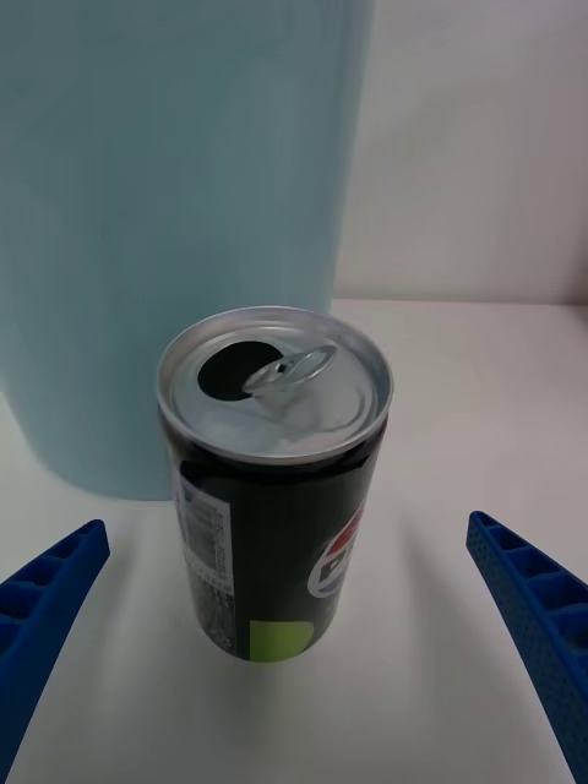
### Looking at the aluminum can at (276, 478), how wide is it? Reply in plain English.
The width of the aluminum can at (276, 478) is 0.048 meters.

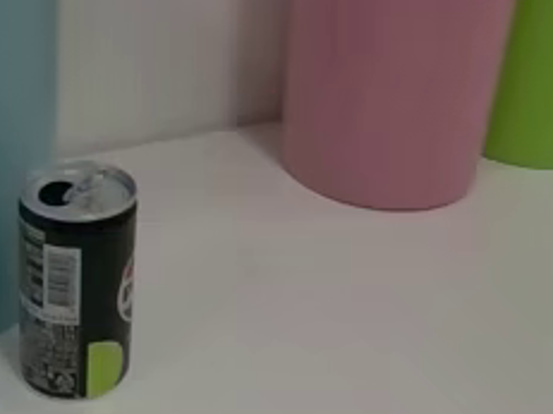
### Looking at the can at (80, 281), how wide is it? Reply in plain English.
The width of the can at (80, 281) is 0.050 meters.

